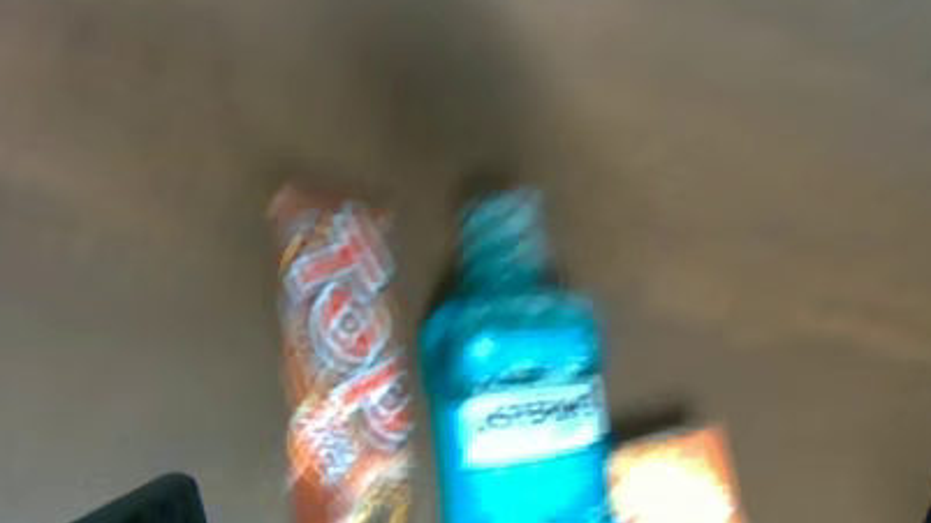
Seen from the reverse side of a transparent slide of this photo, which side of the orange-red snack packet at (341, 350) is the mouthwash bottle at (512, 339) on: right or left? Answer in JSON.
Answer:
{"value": "left"}
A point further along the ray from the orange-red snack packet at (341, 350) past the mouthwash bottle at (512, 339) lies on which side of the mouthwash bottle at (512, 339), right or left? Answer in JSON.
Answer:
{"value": "right"}
